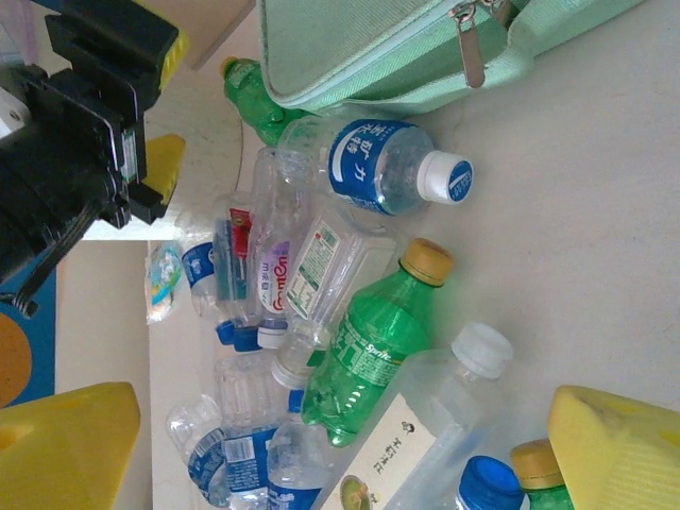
How far away from the viewer does the spot at (155, 269) sit?
A: 358 millimeters
B: 659 millimeters
B
Camera distance of the spot at (652, 149)?
A: 106 millimeters
B: 54 millimeters
C: 206 millimeters
C
Could you estimate how far the spot at (662, 204) is from the camera?
A: 96 millimeters
B: 203 millimeters
C: 139 millimeters
B
From the viewpoint of this shot, is the spot at (544, 335) under 100 millimeters away?
A: Yes
B: No
B
how much deeper in the frame is the spot at (394, 488) than the spot at (648, 458)
A: 93 millimeters
B: 25 millimeters
C: 49 millimeters
D: 177 millimeters
D
